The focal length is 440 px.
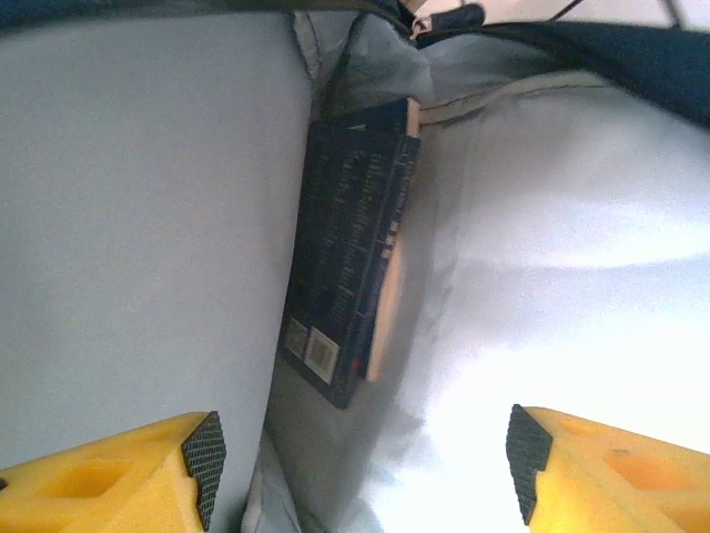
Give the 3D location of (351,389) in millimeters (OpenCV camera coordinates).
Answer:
(-2, 74, 274)

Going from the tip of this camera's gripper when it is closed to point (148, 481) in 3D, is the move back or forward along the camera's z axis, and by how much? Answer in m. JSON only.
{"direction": "back", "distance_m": 0.029}

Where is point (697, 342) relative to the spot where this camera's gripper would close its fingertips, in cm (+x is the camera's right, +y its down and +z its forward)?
(14.1, -0.5, 8.8)

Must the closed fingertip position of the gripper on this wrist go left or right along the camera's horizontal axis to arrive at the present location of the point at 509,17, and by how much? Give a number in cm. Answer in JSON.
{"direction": "right", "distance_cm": 9.7}

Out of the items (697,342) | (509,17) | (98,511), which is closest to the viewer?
(98,511)

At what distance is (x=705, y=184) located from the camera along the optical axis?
186 mm

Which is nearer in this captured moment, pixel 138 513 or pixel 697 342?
pixel 138 513

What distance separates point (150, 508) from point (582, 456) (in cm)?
6.6

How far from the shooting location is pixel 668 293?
0.191 meters

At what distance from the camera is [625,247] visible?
20.7 cm

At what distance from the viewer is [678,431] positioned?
0.182 m

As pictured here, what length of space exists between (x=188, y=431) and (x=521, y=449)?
0.208ft

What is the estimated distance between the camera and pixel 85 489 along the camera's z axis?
7.1cm

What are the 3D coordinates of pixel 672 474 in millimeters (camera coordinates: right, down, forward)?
(48, 31, 65)

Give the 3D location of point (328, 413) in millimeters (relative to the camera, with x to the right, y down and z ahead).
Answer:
(-17, 95, 294)

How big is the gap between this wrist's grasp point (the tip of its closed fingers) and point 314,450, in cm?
22.8

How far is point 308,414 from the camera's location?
30.8cm

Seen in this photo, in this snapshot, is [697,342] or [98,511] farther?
[697,342]

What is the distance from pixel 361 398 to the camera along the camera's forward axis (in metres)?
0.274

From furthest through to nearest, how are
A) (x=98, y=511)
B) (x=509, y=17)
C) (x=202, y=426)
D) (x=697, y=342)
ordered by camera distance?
(x=509, y=17) → (x=697, y=342) → (x=202, y=426) → (x=98, y=511)

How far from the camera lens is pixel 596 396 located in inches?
8.11

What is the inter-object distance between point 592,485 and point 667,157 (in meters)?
0.193

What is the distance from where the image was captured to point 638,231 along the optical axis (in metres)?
0.203

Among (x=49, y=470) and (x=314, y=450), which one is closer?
(x=49, y=470)

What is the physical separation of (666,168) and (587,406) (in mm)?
116

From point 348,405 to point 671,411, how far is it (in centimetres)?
17.1

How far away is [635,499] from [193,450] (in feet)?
0.229
